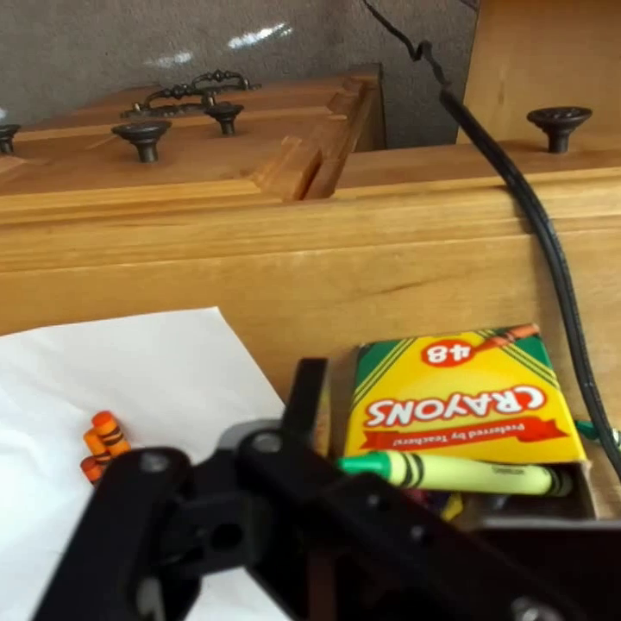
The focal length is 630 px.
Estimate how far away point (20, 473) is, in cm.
30.0
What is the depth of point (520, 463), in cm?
18.6
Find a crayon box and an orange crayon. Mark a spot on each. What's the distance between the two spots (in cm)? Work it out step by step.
Crayon box: pixel (459, 398), depth ≈ 21.8 cm
Orange crayon: pixel (106, 425), depth ≈ 27.7 cm
Difference in the image plane ≈ 14.8 cm
Depth difference = 27.7 − 21.8 = 5.9 cm
Straight-line distance = √(difference in the image plane² + depth difference²) = √(14.8² + 5.9²) = 15.9 cm
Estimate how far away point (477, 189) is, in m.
0.248
